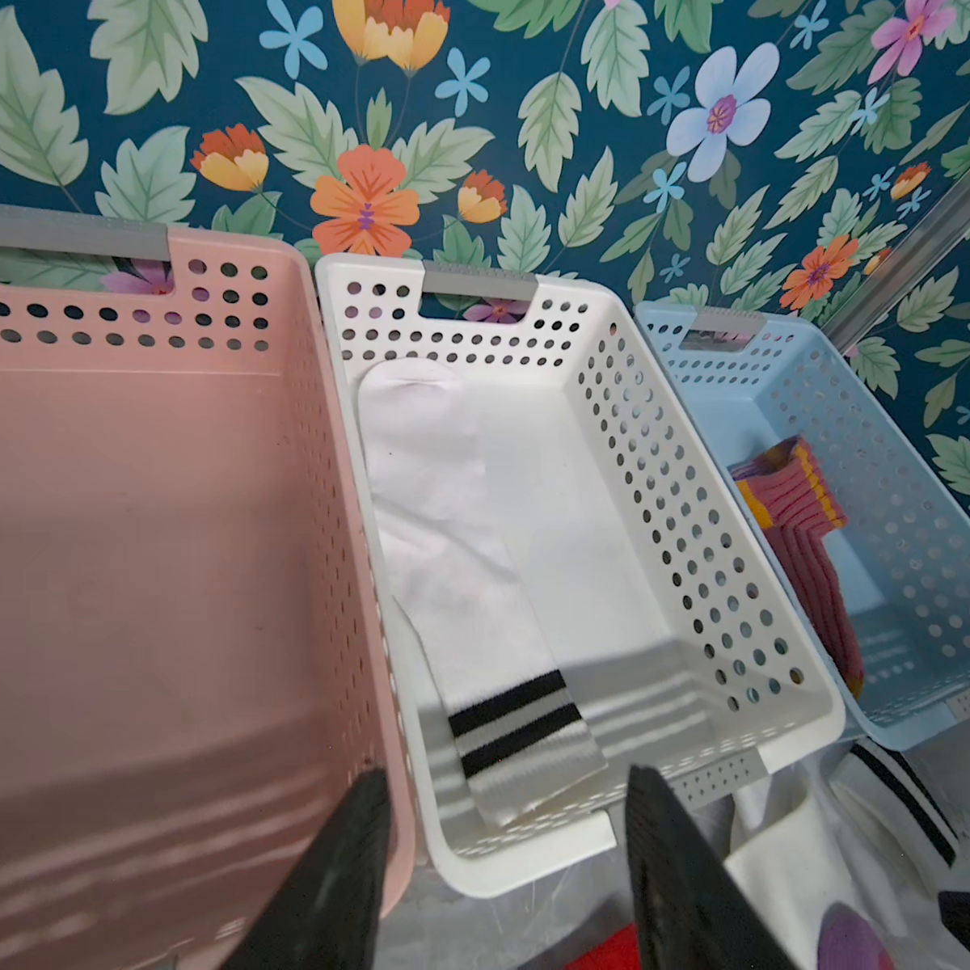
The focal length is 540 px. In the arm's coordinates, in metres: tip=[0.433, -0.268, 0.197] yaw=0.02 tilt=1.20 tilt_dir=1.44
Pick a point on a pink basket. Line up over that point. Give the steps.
Pink basket: at (82, 712)
Going straight down, the gripper lands at: (368, 902)
Offset right in the image ≈ -0.125 m
Offset up in the image ≈ 0.056 m
Image right, in the arm's axes = (cos(yaw), sin(yaw)) = (cos(0.02), sin(0.02)) = (1.000, 0.020)
Image up, in the arm's axes = (-sin(yaw), cos(yaw)) = (-0.020, 1.000)
Move = offset right × image right + offset up × image up = -0.125 × (1.000, 0.020) + 0.056 × (-0.020, 1.000) = (-0.126, 0.053) m
Goal = tip + move = (0.433, -0.268) + (-0.126, 0.053) = (0.307, -0.215) m
Length of the move = √((-0.126)² + 0.053²) = 0.137 m
Already lined up (within 0.02 m)? 0.137 ≥ 0.02, so no
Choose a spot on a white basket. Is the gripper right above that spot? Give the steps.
White basket: at (664, 608)
Going straight down, the gripper lands at: (368, 902)
Offset right in the image ≈ 0.163 m
Offset up in the image ≈ 0.150 m
Image right, in the arm's axes = (cos(yaw), sin(yaw)) = (cos(0.02), sin(0.02)) = (1.000, 0.020)
Image up, in the arm's axes = (-sin(yaw), cos(yaw)) = (-0.020, 1.000)
Move = offset right × image right + offset up × image up = 0.163 × (1.000, 0.020) + 0.150 × (-0.020, 1.000) = (0.160, 0.153) m
Goal = tip + move = (0.433, -0.268) + (0.160, 0.153) = (0.593, -0.115) m
Length of the move = √(0.160² + 0.153²) = 0.221 m
Lined up (within 0.02 m)? 0.221 ≥ 0.02, so no
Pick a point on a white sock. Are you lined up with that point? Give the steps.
White sock: at (519, 729)
Going straight down, the gripper lands at: (368, 902)
Offset right in the image ≈ 0.062 m
Offset up in the image ≈ 0.069 m
Image right, in the arm's axes = (cos(yaw), sin(yaw)) = (cos(0.02), sin(0.02)) = (1.000, 0.020)
Image up, in the arm's axes = (-sin(yaw), cos(yaw)) = (-0.020, 1.000)
Move = offset right × image right + offset up × image up = 0.062 × (1.000, 0.020) + 0.069 × (-0.020, 1.000) = (0.061, 0.070) m
Goal = tip + move = (0.433, -0.268) + (0.061, 0.070) = (0.494, -0.198) m
Length of the move = √(0.061² + 0.070²) = 0.093 m
Lined up (within 0.02 m)? 0.093 ≥ 0.02, so no
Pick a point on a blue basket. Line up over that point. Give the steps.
Blue basket: at (955, 634)
Going straight down, the gripper lands at: (368, 902)
Offset right in the image ≈ 0.396 m
Offset up in the image ≈ 0.157 m
Image right, in the arm's axes = (cos(yaw), sin(yaw)) = (cos(0.02), sin(0.02)) = (1.000, 0.020)
Image up, in the arm's axes = (-sin(yaw), cos(yaw)) = (-0.020, 1.000)
Move = offset right × image right + offset up × image up = 0.396 × (1.000, 0.020) + 0.157 × (-0.020, 1.000) = (0.393, 0.165) m
Goal = tip + move = (0.433, -0.268) + (0.393, 0.165) = (0.826, -0.103) m
Length of the move = √(0.393² + 0.165²) = 0.426 m
Already lined up (within 0.02 m)? 0.426 ≥ 0.02, so no
